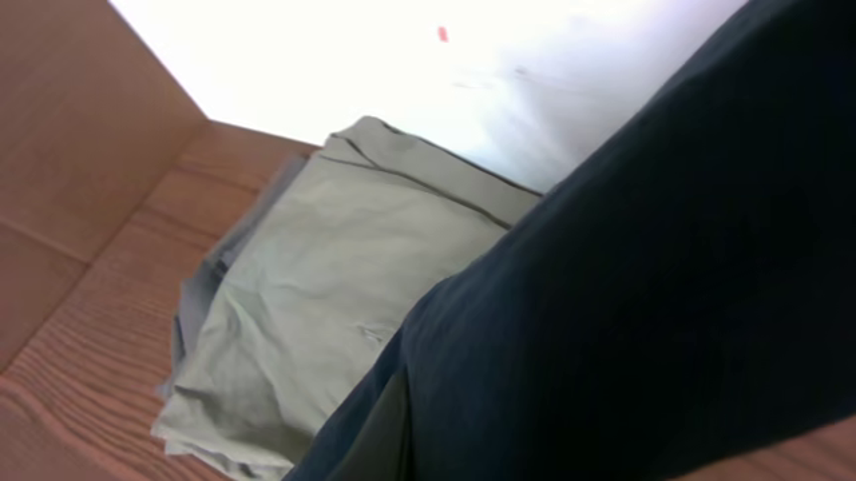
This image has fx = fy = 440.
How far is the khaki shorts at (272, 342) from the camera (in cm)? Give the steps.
True span: about 30.7 cm
Endpoints: (171, 453), (449, 151)
Apparent span = sqrt((449 - 171)^2 + (453 - 151)^2) = 410 px
Depth = focal length * true span / apparent span = 440 * 30.7 / 410 = 32.9 cm
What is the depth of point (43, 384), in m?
0.399
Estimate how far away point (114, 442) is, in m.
0.361
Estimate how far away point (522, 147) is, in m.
0.339
